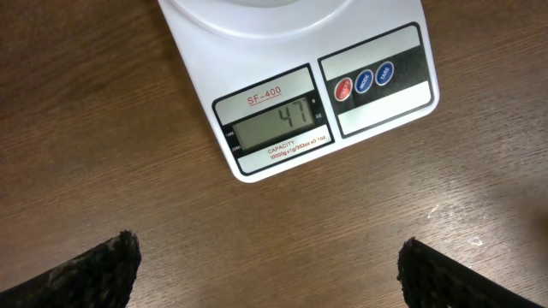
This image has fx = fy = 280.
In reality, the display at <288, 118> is 1.8 centimeters wide.
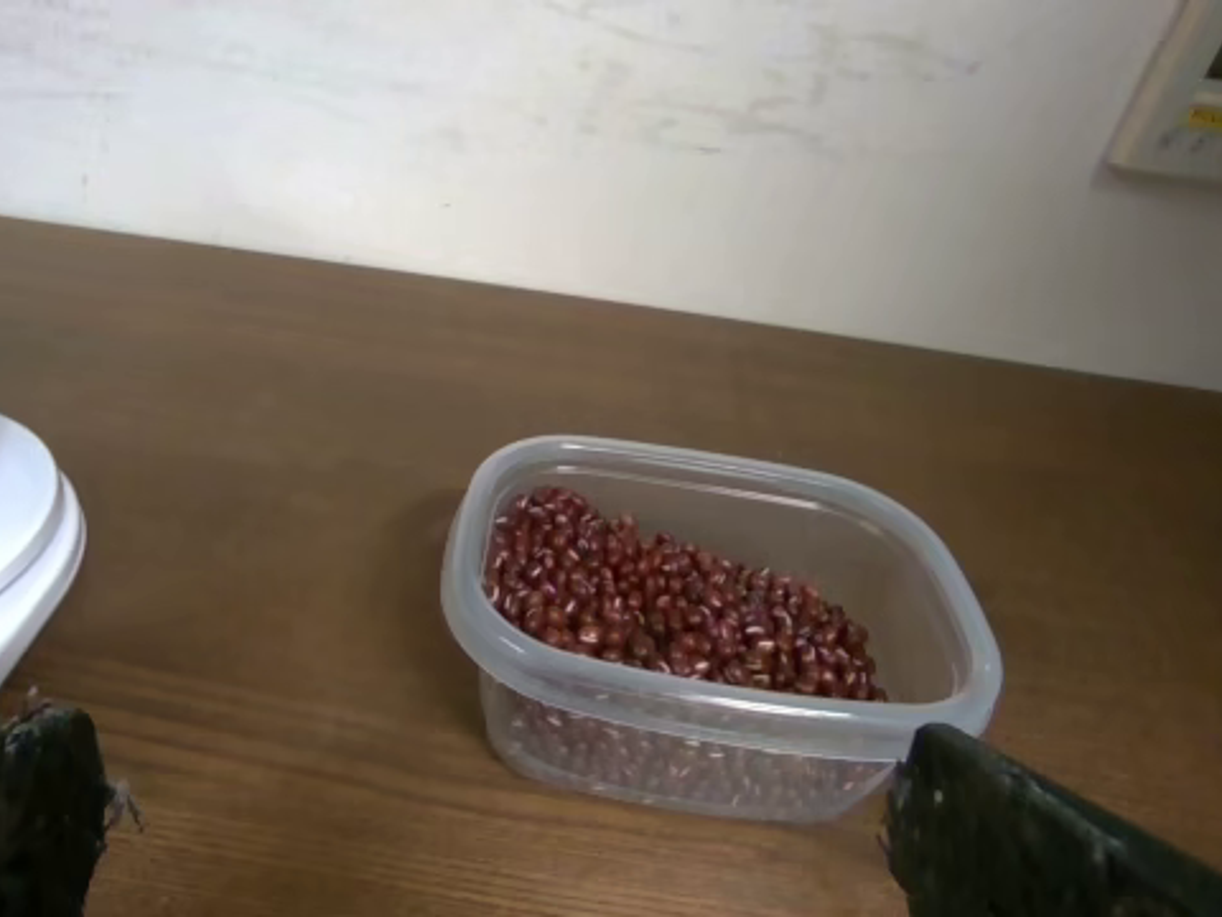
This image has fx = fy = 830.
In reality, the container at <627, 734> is 15.3 centimeters wide.
